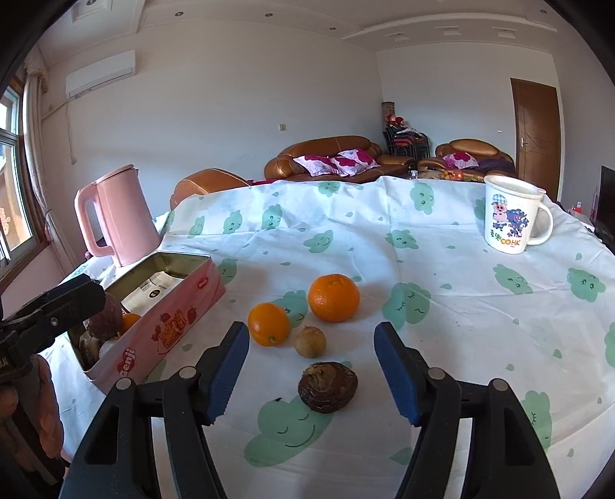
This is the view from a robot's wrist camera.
**Width of the small yellowish fruit near column 309, row 342 greater than 0.05 m?
[a] Yes
[b] No**
b

**Tell me the distance between the small yellowish fruit near column 309, row 342 and the dark wrinkled fruit near column 328, row 386.
[a] 0.029 m
[b] 0.019 m
[c] 0.043 m**
c

